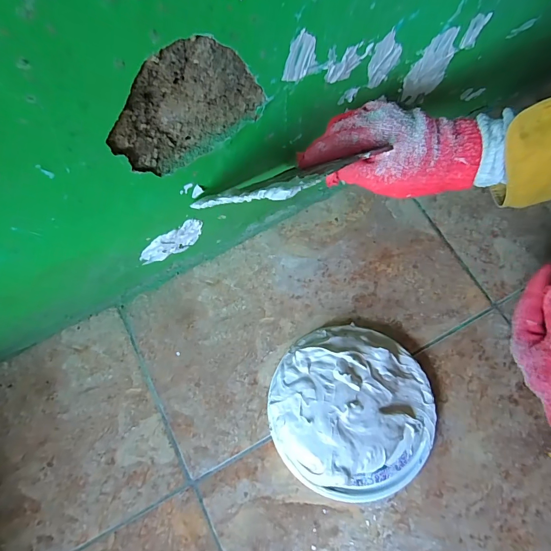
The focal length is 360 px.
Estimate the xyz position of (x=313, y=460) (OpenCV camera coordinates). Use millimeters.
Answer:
(38, 186, 362)

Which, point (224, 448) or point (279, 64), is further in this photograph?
point (224, 448)

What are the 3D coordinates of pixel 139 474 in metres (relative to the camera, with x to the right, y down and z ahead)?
(-0.144, 0.211, 0.381)

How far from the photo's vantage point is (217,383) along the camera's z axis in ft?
1.35

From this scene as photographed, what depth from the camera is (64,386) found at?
408 millimetres

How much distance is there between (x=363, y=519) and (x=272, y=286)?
0.867 feet

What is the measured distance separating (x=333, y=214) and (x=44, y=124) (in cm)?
33.6

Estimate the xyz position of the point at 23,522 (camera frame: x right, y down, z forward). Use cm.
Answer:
(-25.8, 25.2, 36.7)

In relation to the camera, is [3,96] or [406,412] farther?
[406,412]

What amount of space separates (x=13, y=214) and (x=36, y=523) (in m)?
0.32

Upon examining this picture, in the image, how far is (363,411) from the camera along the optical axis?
0.37m

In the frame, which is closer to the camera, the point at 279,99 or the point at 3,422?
the point at 279,99

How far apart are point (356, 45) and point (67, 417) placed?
1.534 feet

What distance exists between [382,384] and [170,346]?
24.3 centimetres

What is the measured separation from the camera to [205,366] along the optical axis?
1.368ft

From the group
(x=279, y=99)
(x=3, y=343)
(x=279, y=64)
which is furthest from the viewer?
(x=3, y=343)

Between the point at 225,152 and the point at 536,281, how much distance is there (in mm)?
313

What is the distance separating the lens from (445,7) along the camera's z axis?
1.004ft

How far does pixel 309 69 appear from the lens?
0.29m

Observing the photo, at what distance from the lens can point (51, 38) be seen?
0.18 m

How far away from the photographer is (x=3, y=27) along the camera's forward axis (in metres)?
0.17

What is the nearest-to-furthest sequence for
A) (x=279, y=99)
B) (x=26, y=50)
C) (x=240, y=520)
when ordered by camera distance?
1. (x=26, y=50)
2. (x=279, y=99)
3. (x=240, y=520)

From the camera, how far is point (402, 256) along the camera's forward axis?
45.6 centimetres
